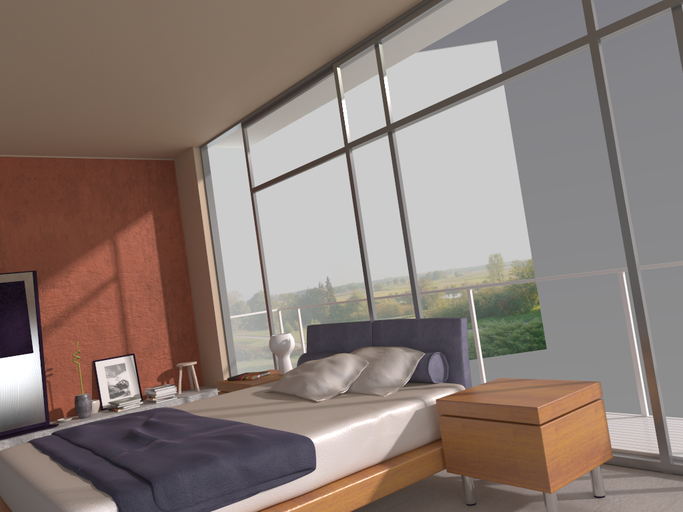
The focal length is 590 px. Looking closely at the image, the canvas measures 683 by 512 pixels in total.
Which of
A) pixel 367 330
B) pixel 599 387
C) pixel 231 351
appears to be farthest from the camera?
pixel 231 351

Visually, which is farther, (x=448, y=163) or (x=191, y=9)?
(x=448, y=163)

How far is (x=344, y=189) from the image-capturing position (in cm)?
2406

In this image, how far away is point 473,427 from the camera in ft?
9.72

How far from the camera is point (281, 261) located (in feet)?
78.7

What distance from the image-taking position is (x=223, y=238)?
79.1 feet

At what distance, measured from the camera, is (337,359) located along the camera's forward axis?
152 inches

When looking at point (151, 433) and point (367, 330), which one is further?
point (367, 330)

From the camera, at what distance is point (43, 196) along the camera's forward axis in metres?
6.53

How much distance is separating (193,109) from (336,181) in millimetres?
18439

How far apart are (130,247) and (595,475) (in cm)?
570

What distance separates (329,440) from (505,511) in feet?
3.21

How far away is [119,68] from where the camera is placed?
4589 millimetres

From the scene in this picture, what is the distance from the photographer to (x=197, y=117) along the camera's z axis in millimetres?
6035

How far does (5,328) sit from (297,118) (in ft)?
12.0

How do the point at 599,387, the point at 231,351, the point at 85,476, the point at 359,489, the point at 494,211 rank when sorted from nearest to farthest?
the point at 85,476 < the point at 359,489 < the point at 599,387 < the point at 231,351 < the point at 494,211

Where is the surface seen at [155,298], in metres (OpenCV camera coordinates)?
(-2.25, 0.51, 7.15)

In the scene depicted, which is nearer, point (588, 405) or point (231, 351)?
point (588, 405)

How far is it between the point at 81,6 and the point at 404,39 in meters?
2.44

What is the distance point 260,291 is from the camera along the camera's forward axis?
24.0 meters

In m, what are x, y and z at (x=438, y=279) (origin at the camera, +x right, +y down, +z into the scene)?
(3.90, 0.92, 23.77)

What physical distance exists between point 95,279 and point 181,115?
2.23 metres

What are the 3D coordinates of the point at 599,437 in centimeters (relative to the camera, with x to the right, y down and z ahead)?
(128, 90, 294)
